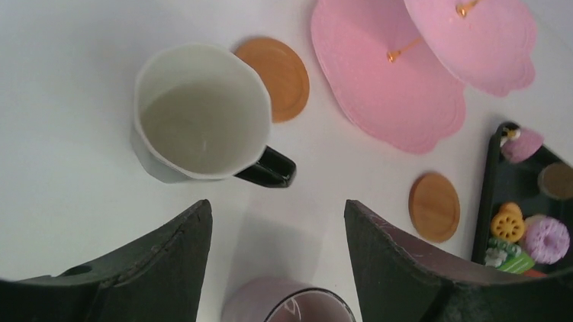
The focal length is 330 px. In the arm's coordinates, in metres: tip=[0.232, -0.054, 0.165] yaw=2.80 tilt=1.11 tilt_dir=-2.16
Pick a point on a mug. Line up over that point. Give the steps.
Mug: at (292, 321)
Spot straight below the gripper: (198, 215)
Gap right in the picture ≈ 0.090 m
Gap up in the picture ≈ -0.098 m
Picture right, in the arm's axes = (cos(yaw), sin(yaw)) = (cos(2.80), sin(2.80)) = (-0.942, 0.335)
Picture up, in the arm's axes = (-sin(yaw), cos(yaw)) = (-0.335, -0.942)
Move = gap right · picture right + gap up · picture up = 0.090 · (-0.942, 0.335) + (-0.098) · (-0.335, -0.942) = (-0.052, 0.122) m
Target = tip + move = (0.232, -0.054) + (-0.052, 0.122) = (0.180, 0.068) m
Distance to move = √((-0.052)² + 0.122²) = 0.133 m
Lined up to begin with (within 0.02 m)? 0.133 ≥ 0.02, so no
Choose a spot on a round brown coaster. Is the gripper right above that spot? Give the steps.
Round brown coaster: at (269, 56)
Spot straight below the gripper: (198, 215)
Gap right in the picture ≈ 0.064 m
Gap up in the picture ≈ 0.163 m
Picture right, in the arm's axes = (cos(yaw), sin(yaw)) = (cos(2.80), sin(2.80)) = (-0.942, 0.335)
Picture up, in the arm's axes = (-sin(yaw), cos(yaw)) = (-0.335, -0.942)
Move = gap right · picture right + gap up · picture up = 0.064 · (-0.942, 0.335) + 0.163 · (-0.335, -0.942) = (-0.115, -0.132) m
Target = tip + move = (0.232, -0.054) + (-0.115, -0.132) = (0.117, -0.186) m
Distance to move = √((-0.115)² + (-0.132)²) = 0.175 m
Lined up (within 0.02 m)? 0.175 ≥ 0.02, so no
